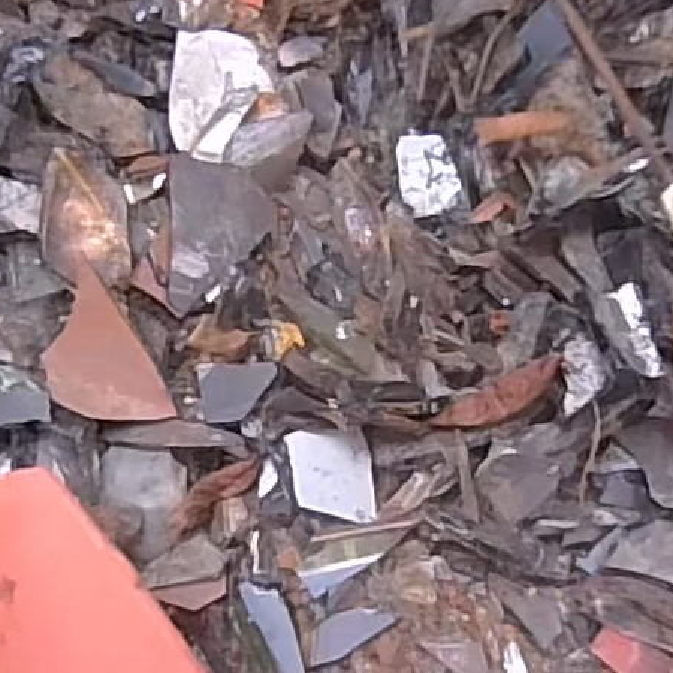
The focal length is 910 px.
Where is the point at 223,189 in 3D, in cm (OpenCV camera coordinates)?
(-7.9, -10.3, 63.7)

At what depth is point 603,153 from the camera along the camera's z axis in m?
0.69

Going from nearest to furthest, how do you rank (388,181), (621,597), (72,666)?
(72,666)
(621,597)
(388,181)

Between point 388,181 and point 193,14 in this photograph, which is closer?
point 193,14

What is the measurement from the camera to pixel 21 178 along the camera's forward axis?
630 millimetres

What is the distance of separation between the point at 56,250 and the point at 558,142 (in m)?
0.38

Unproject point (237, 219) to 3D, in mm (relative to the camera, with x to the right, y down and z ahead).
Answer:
(-70, -82, 640)

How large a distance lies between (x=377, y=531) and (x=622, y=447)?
180 mm

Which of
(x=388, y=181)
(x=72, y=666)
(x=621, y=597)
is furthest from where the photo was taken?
(x=388, y=181)

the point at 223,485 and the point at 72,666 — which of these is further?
the point at 223,485

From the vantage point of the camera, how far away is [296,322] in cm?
61.9

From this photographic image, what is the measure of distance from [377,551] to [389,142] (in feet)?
1.05

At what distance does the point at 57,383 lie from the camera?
23.46 inches

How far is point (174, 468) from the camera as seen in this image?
59.7 centimetres

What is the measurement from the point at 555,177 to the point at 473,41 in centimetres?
14.1

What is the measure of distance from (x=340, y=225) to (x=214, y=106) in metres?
0.13

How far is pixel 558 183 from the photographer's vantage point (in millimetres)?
652

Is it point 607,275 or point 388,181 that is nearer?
point 607,275

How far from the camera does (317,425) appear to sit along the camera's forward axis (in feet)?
2.04

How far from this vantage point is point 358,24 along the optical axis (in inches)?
28.84

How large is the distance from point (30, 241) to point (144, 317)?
93mm

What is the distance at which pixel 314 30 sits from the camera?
70.0 centimetres

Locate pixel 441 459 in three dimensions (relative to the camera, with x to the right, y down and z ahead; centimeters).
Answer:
(6.9, 8.1, 59.6)
